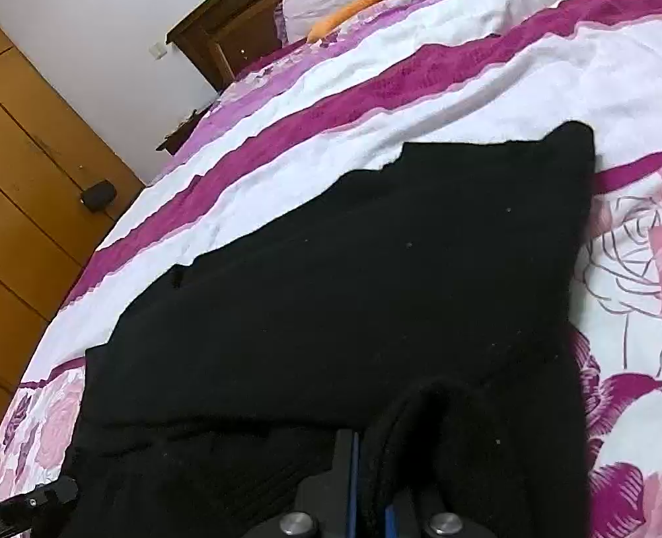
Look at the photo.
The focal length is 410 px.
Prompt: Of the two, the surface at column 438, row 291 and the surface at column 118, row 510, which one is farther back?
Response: the surface at column 118, row 510

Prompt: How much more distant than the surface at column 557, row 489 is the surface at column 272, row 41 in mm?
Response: 1597 millimetres

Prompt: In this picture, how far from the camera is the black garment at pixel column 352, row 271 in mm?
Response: 185 millimetres

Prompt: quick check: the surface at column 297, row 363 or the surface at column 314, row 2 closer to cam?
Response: the surface at column 297, row 363

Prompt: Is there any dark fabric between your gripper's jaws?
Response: Yes, a fold of black cloth is between them.

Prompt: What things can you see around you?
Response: I can see a black piece of cloth, a bed with a striped and floral cover, a wooden headboard, a pillow, an orange object, wooden wardrobe-like panels, a white wall and parts of grippers.

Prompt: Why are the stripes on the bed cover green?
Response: They aren't green; they're magenta and purple.

